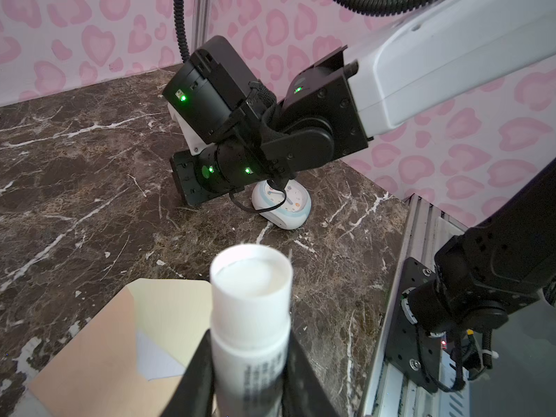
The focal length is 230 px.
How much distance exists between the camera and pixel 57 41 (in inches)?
15.57

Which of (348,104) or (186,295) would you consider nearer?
(348,104)

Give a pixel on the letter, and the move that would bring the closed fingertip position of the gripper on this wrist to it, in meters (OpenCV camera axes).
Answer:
[154,360], offset (-0.120, 0.103, 0.144)

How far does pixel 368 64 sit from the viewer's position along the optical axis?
0.510 feet

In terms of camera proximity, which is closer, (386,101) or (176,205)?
(386,101)

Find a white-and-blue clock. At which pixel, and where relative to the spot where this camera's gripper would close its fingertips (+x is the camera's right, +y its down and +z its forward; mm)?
(283,207), offset (19, -52, 301)

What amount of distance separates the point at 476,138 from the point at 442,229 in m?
0.187

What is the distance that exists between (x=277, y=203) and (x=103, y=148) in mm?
317

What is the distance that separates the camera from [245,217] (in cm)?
39.8

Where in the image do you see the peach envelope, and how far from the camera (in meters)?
(92,364), 0.215 meters

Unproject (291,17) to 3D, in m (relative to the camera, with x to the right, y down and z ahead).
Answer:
(0.028, -0.426, 0.566)

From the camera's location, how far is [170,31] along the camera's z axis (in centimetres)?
59.2

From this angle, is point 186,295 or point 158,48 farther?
point 158,48

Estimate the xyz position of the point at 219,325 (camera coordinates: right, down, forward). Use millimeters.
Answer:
(-17, 30, 63)

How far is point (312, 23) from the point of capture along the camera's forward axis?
0.555 meters

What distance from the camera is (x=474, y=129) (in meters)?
0.529

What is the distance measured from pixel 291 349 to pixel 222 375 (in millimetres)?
25

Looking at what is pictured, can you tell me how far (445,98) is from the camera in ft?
0.540

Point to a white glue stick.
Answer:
[252, 289]

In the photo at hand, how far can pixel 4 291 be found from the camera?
21.8 cm

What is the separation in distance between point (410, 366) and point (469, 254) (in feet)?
0.527
